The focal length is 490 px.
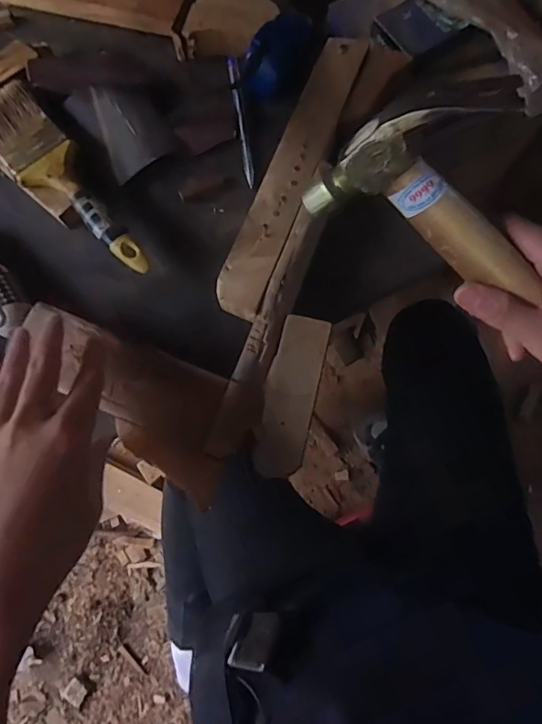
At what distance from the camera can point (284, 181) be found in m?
0.398

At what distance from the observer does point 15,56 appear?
0.441 meters

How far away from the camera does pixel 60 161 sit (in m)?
0.410

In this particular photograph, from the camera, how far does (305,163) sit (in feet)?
1.318

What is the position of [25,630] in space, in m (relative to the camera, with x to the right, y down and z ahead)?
(-0.124, 0.134, 0.255)

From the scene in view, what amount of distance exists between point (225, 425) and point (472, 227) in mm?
213

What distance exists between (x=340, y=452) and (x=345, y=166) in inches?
39.66

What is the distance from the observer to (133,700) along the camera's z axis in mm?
1181

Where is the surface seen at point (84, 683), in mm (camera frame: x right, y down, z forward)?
(-433, 742, 1182)

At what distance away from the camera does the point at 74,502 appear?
27.7 cm

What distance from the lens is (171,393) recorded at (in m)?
0.371

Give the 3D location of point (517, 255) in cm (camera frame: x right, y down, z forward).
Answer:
(15.3, -6.7, 29.9)

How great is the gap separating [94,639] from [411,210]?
1.293m

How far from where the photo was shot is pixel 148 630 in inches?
47.66

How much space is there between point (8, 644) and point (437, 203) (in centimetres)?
32.5

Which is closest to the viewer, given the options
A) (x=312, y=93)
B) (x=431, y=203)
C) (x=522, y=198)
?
(x=431, y=203)

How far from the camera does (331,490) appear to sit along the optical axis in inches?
47.48

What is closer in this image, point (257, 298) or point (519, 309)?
point (519, 309)

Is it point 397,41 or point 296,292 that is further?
point 397,41

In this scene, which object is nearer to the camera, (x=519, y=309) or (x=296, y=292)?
(x=519, y=309)

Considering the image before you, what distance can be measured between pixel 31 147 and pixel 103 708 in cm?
125.5

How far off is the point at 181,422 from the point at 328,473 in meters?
0.890

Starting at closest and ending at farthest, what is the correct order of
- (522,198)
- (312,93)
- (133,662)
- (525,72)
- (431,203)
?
1. (431,203)
2. (525,72)
3. (312,93)
4. (522,198)
5. (133,662)
